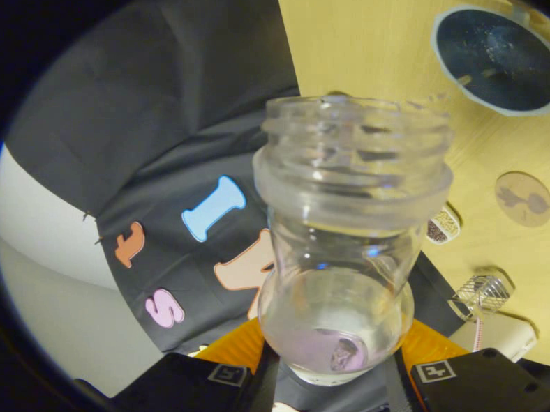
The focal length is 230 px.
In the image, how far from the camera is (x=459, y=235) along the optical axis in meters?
0.33

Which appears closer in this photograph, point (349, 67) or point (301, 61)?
point (349, 67)

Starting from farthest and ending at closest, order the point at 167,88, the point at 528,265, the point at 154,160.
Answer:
the point at 154,160, the point at 167,88, the point at 528,265

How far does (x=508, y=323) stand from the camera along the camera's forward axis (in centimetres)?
20.1

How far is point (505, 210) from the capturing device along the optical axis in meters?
0.19

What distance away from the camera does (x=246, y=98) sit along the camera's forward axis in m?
0.88

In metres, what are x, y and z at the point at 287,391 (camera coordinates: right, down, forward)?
(-0.021, 0.868, 0.645)

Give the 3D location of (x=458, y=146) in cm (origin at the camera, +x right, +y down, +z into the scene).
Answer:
(23.0, -9.8, 21.7)

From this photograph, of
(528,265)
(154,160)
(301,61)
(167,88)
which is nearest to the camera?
(528,265)

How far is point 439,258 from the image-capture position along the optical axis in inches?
19.01

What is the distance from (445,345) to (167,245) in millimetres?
1072

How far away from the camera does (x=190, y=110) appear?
34.29 inches

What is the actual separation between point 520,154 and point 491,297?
0.960 feet

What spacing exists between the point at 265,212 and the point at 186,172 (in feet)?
1.43

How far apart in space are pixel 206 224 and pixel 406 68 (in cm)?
87.3

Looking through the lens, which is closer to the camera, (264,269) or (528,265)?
(528,265)

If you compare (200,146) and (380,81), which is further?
(200,146)

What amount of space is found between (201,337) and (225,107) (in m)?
1.13

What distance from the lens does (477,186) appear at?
0.22 meters

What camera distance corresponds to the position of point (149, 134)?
35.57 inches

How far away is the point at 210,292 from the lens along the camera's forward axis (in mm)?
836

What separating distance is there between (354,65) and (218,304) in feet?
3.08

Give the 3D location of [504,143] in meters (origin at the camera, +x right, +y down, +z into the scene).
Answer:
(0.236, -0.089, 0.142)
